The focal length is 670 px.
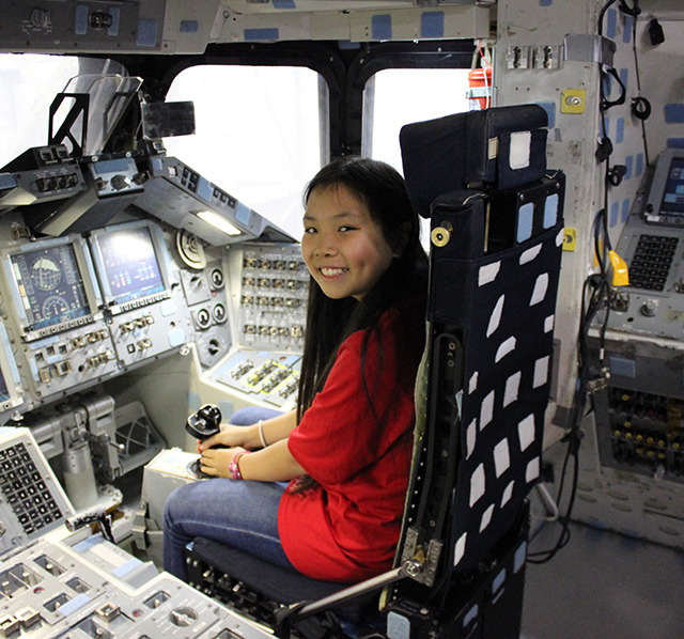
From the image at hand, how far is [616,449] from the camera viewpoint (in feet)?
10.1

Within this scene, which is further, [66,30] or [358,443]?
[66,30]

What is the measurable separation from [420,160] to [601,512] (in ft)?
8.16

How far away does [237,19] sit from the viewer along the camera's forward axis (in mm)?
3246

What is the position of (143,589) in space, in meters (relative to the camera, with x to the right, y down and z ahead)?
(-0.61, 0.83, 2.07)

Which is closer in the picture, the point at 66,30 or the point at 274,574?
the point at 274,574

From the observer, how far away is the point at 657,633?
2.65 meters

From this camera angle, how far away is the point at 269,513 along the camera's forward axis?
1.93 m

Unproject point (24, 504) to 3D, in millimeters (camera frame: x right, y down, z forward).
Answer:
(-1300, 758, 2746)

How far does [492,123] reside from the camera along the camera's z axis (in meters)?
1.37

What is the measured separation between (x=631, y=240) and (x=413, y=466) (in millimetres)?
1991

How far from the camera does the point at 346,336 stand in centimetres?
179

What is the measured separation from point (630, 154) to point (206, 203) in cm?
205

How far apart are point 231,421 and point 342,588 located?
37.7 inches

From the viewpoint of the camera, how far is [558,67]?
8.50 ft

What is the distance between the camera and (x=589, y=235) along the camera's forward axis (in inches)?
107

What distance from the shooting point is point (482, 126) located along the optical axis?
1359mm

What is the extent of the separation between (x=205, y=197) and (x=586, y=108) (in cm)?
185

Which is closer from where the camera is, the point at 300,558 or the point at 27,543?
the point at 300,558

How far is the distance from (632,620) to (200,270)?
279 centimetres

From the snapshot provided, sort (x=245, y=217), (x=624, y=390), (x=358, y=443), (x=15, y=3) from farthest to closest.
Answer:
(x=245, y=217), (x=624, y=390), (x=15, y=3), (x=358, y=443)

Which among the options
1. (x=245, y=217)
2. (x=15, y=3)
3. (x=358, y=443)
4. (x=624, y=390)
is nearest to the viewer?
(x=358, y=443)

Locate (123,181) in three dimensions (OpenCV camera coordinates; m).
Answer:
(-0.98, -0.62, 3.02)
